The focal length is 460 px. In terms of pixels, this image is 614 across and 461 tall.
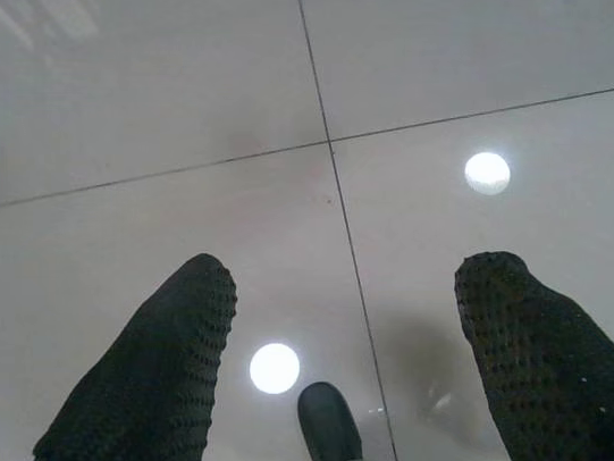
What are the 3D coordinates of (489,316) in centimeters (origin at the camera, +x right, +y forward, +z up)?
(3.4, 8.4, -1.6)

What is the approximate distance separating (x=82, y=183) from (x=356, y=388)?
1.708 feet

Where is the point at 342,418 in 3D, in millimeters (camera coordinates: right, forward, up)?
(47, 600, -251)

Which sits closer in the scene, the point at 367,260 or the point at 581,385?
the point at 581,385

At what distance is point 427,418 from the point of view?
2.012 ft

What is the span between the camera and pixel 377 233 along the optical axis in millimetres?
678

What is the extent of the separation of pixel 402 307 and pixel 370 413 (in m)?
0.154

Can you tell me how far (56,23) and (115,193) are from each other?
36.5cm

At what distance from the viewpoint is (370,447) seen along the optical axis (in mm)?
609

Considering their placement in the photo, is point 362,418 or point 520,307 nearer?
point 520,307

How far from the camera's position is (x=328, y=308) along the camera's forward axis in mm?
659

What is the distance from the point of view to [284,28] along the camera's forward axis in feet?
2.470

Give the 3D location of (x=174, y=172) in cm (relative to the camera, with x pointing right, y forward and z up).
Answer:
(-20.5, 70.7, 8.9)

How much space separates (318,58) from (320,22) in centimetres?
6.9

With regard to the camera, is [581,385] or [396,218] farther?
[396,218]

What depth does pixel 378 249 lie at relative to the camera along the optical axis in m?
0.675

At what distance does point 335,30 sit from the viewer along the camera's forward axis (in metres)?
0.764

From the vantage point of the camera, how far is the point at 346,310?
2.152 feet

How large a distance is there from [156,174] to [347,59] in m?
0.358

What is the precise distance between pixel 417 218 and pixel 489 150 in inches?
6.33

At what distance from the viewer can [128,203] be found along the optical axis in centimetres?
69.6
